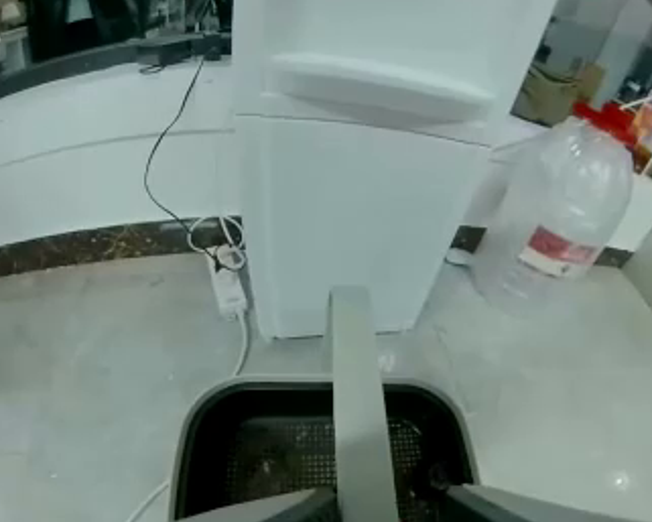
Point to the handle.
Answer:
[354,437]

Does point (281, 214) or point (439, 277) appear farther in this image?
point (439, 277)

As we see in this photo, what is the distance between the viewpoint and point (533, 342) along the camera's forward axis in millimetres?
614

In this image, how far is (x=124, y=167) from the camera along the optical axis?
2.001 feet

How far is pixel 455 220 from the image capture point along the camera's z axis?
42.0cm

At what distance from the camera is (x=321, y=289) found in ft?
1.589

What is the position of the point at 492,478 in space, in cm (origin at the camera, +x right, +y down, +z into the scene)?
(27.3, 35.9, 37.6)

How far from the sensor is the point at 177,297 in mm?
661

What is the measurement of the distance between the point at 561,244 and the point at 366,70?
52.1 centimetres

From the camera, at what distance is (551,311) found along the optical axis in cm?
70.5

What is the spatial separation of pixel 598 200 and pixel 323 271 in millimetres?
536

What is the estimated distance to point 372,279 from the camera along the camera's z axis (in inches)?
18.93

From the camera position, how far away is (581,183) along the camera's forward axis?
465mm

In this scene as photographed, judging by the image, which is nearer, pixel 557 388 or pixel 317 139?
pixel 317 139

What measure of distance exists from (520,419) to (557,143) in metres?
0.553

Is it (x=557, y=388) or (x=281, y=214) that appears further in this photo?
(x=557, y=388)

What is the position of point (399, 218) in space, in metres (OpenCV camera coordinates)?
(0.096, -0.059, 0.409)

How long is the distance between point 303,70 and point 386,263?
280mm
